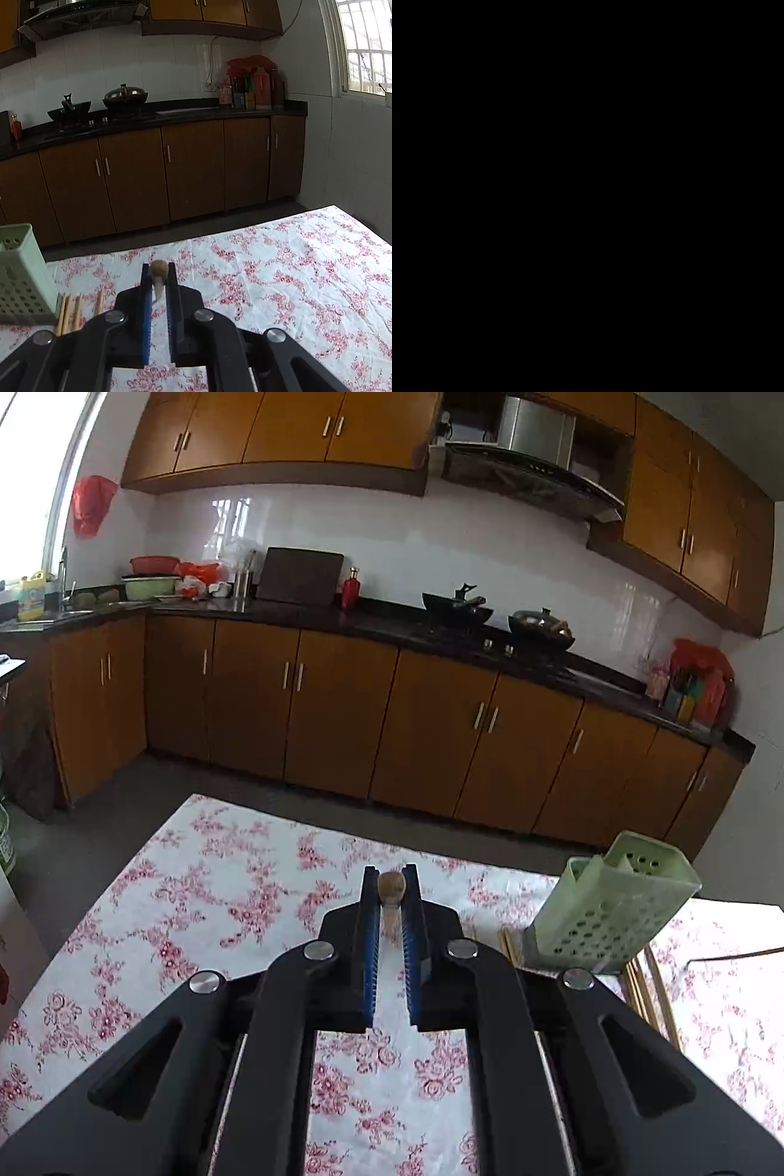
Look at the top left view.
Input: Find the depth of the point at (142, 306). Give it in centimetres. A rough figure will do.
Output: 8 centimetres from the camera.
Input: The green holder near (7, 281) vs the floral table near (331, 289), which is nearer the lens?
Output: The green holder is nearer.
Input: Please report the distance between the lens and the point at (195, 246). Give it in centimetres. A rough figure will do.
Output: Depth: 44 centimetres.
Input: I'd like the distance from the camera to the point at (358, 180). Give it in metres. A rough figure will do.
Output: That's 1.32 metres.
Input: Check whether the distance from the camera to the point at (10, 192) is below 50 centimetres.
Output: no
